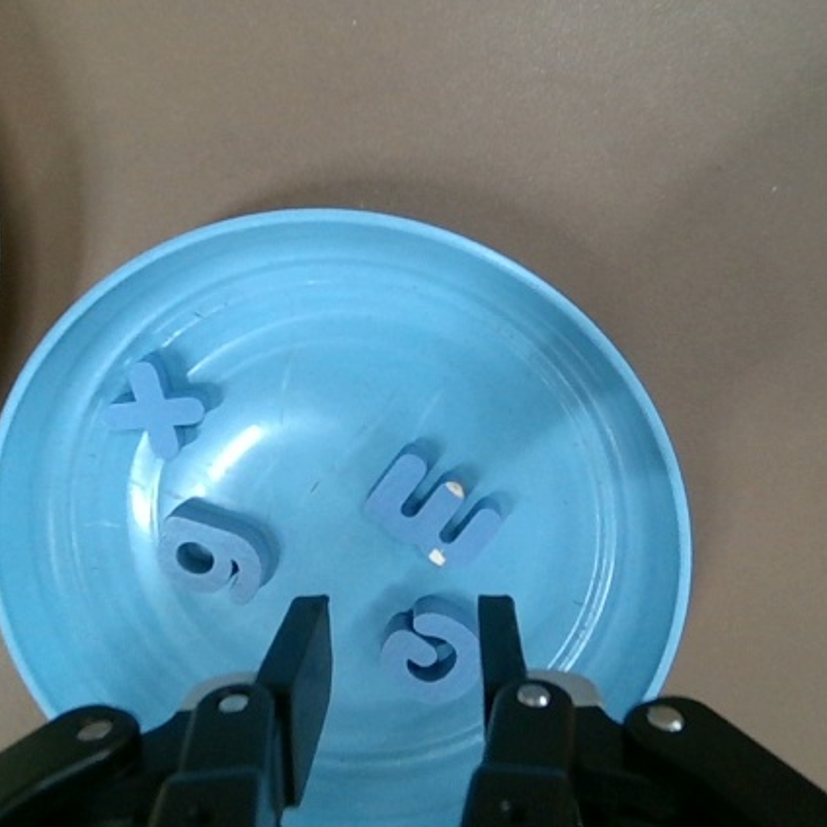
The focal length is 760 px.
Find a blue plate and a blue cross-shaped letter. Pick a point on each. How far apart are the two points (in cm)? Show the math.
Blue plate: at (336, 338), depth ~ 21.9 cm
Blue cross-shaped letter: at (155, 412), depth ~ 22.2 cm
Gap in the image plane ~ 5.8 cm
Depth gap = 22.2 - 21.9 = 0.3 cm
Total distance = sqrt(gap in the image plane**2 + depth gap**2) = sqrt(5.8**2 + 0.3**2) = 5.8 cm
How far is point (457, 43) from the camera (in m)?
0.205
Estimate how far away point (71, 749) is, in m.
0.104
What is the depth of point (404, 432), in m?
0.225
